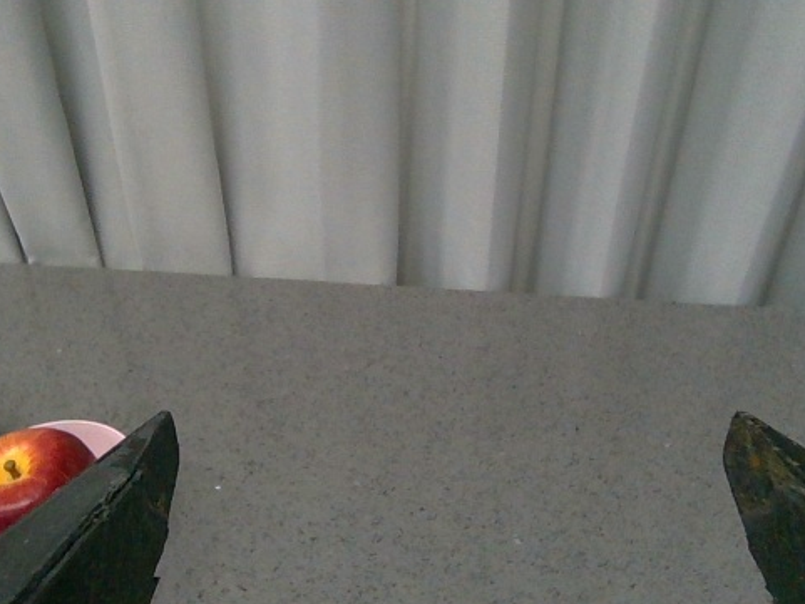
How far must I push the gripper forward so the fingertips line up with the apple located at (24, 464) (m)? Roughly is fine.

0.19 m

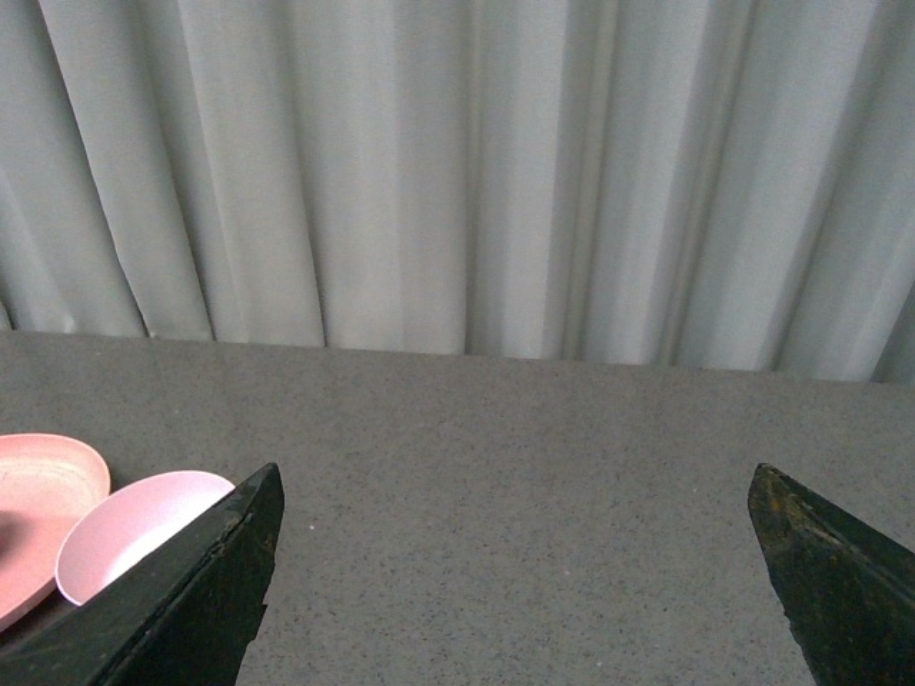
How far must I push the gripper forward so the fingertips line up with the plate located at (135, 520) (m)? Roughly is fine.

0.23 m

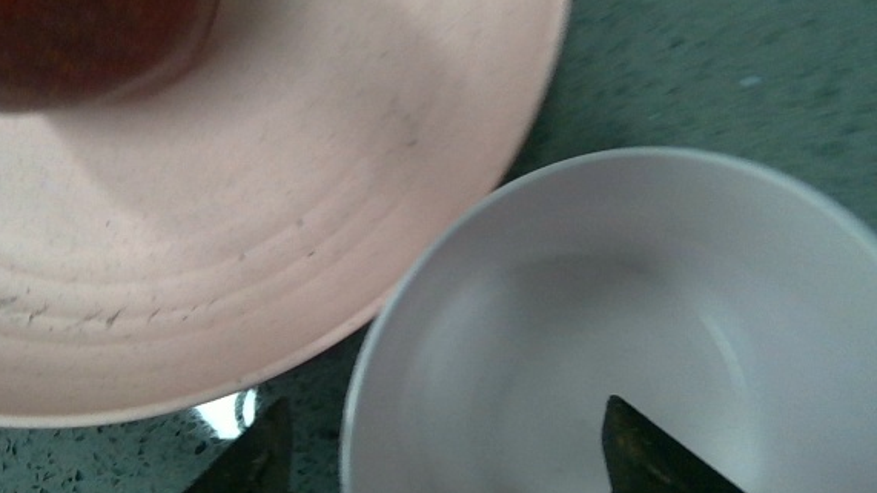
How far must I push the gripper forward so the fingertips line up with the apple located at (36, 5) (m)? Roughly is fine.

0.03 m

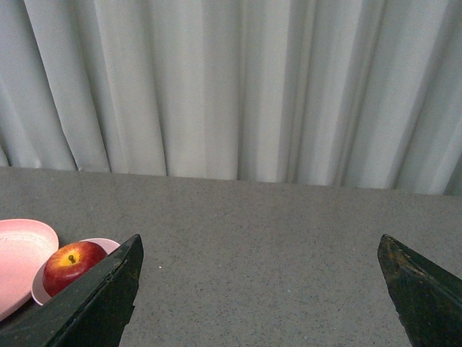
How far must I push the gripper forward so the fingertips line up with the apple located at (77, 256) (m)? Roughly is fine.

0.19 m

